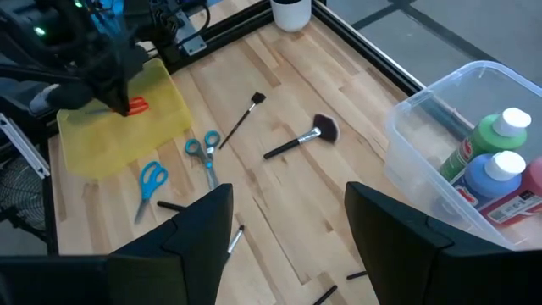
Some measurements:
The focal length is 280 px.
Suppose someone pokes the blue paint bottle near (x=489, y=179) so it slides left in the picture; does it go away from the centre or toward the centre of the frame? Return JSON. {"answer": "toward the centre"}
Which direction in the camera image, right or left, would you advise sending the gripper so it ends up farther from the pink-red bottle near (x=518, y=206)? Return JSON. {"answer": "left"}
